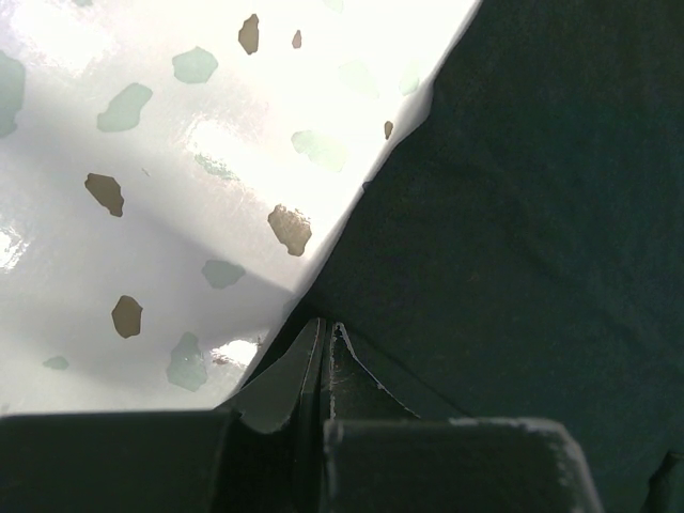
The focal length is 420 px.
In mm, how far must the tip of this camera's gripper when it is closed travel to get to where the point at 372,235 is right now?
39

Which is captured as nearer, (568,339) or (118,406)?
(118,406)

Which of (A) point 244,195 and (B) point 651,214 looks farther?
(B) point 651,214

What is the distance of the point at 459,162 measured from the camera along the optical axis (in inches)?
6.47

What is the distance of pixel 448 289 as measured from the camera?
0.604 feet

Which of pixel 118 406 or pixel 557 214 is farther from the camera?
pixel 557 214

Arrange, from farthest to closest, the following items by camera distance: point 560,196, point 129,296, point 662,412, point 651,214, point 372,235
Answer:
point 662,412 → point 651,214 → point 560,196 → point 372,235 → point 129,296

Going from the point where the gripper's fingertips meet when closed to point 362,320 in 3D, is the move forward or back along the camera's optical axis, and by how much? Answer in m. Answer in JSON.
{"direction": "forward", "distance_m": 0.020}

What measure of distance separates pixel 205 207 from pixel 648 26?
0.690 feet

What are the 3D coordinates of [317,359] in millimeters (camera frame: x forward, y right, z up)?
(104, -8, -25)

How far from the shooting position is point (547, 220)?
0.199 m

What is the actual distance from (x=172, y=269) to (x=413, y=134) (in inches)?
3.73

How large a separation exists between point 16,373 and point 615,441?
0.371m

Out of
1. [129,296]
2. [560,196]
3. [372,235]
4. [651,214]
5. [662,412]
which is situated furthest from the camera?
[662,412]

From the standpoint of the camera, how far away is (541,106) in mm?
175

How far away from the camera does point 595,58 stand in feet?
0.590

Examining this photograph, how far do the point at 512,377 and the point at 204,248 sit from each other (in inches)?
7.06

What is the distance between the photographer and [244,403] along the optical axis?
3.04 inches

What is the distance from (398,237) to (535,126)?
7.9 cm

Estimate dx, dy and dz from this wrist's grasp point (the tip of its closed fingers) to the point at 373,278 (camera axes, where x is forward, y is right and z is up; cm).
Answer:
(1.6, 1.8, 1.7)

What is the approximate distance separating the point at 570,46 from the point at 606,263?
12.2cm

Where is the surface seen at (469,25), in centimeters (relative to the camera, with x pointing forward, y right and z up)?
(14.7, 4.3, 8.4)

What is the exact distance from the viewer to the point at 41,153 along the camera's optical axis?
105mm

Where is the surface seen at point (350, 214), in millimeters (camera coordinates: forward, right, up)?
(151, 0, 17)

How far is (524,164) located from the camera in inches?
7.12

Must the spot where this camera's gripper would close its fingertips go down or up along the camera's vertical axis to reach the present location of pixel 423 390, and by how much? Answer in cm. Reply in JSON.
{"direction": "down", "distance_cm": 3.8}

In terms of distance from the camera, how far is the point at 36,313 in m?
0.115
